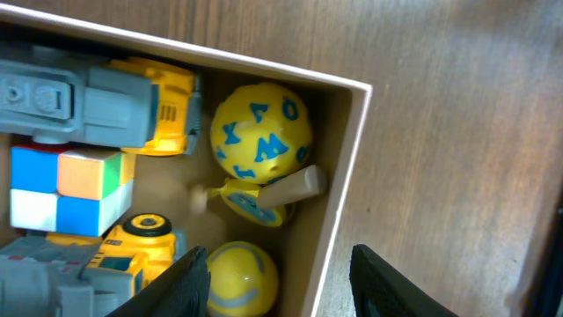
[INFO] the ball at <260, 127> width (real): 0.059 m
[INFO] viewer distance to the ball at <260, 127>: 0.160 m
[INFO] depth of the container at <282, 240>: 0.237 m
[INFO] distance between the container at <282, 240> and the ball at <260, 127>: 0.116 m
